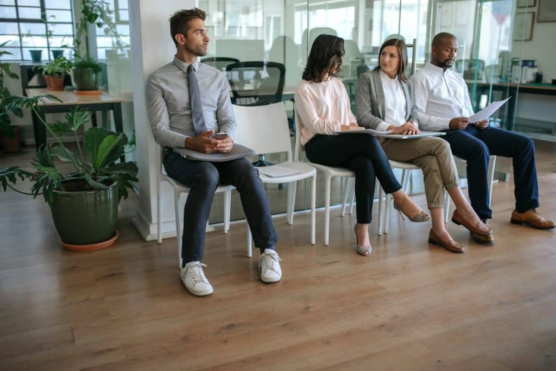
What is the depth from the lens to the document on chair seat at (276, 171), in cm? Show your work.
Opposite edges: (258, 171), (301, 171)
Real span across the view ≈ 24.3 cm
Span in pixels = 301 - 258 = 43 px
Focal length ≈ 530 px
Depth = focal length · real span / span in pixels = 530 · 24.3 / 43 = 299.5 cm
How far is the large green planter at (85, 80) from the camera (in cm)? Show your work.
Opposite edges: (72, 78), (99, 78)
Real span across the view ≈ 23.8 cm
Span in pixels = 99 - 72 = 27 px
Depth = focal length · real span / span in pixels = 530 · 23.8 / 27 = 467.2 cm
